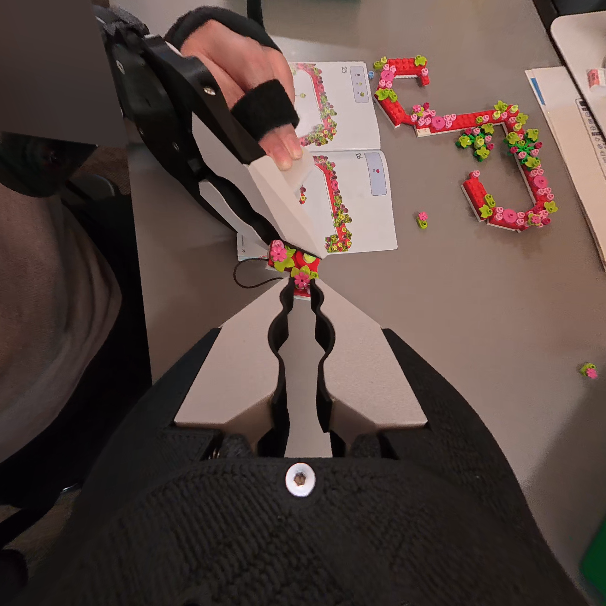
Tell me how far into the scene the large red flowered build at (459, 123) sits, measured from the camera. approx. 302 mm
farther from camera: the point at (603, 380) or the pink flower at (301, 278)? the point at (603, 380)
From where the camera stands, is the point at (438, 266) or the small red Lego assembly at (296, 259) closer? the small red Lego assembly at (296, 259)
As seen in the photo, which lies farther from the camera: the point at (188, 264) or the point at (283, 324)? the point at (188, 264)
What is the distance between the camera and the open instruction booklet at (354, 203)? approx. 280 mm
